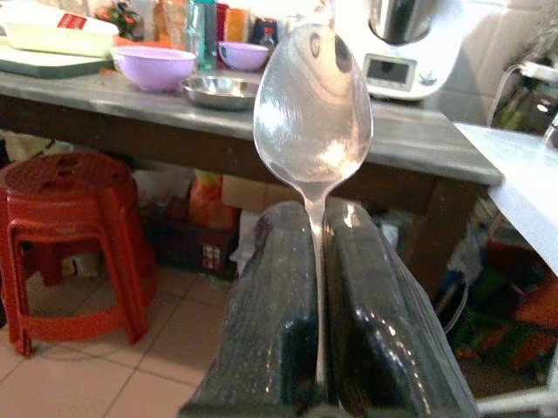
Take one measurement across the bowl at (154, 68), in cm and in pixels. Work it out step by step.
Real size ≈ 12.4 cm
Edges: (119, 68), (193, 68)
Size in pixels = 193 − 119 = 74 px
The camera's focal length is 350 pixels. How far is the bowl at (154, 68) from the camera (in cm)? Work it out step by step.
Depth = focal length × real size / size in pixels = 350 × 12.4 / 74 = 58.6 cm
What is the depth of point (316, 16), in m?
1.008
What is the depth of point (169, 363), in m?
0.958
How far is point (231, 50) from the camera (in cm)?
92.4
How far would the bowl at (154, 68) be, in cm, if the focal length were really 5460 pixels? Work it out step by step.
Depth = focal length × real size / size in pixels = 5460 × 12.4 / 74 = 914.9 cm
